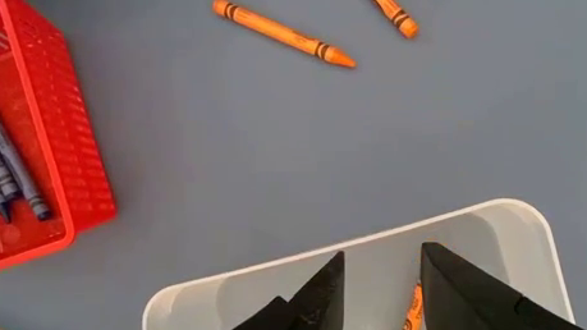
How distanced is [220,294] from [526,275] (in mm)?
178

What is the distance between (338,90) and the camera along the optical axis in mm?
248

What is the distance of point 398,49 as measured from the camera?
9.49 inches

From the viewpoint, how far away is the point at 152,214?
271mm

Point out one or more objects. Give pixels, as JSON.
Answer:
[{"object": "clear tray", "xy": [522, 251]}]

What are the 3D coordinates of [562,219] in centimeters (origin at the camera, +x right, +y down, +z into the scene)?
(15.1, 3.0, 21.8)

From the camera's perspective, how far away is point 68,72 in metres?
0.273

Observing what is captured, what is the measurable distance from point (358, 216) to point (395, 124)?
2.29 inches

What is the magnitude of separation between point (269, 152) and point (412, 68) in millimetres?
98

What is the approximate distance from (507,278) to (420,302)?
5.1 centimetres

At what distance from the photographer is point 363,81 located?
0.245m

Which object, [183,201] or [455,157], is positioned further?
[183,201]

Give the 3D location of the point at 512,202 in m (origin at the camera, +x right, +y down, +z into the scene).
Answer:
(0.093, 0.016, 0.166)

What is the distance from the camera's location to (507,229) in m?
0.217

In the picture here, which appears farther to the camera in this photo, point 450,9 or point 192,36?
point 192,36

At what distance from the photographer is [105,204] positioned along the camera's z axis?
0.859ft

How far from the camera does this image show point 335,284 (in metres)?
0.079
